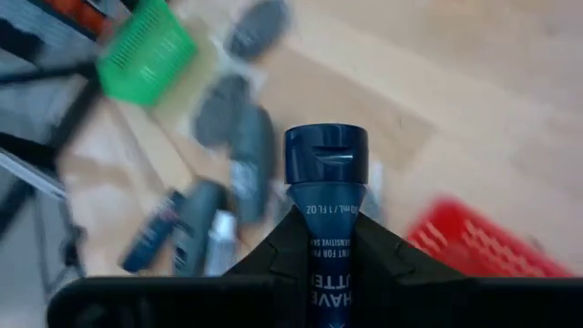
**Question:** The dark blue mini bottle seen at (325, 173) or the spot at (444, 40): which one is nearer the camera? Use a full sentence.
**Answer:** In the comparison between the dark blue mini bottle seen at (325, 173) and the spot at (444, 40), the closer to the camera is the dark blue mini bottle seen at (325, 173).

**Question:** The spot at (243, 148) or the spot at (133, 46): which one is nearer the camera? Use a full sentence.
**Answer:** In the comparison between the spot at (243, 148) and the spot at (133, 46), the closer to the camera is the spot at (243, 148).

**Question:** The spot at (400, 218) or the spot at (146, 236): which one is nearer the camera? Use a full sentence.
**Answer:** In the comparison between the spot at (400, 218) and the spot at (146, 236), the closer to the camera is the spot at (400, 218).

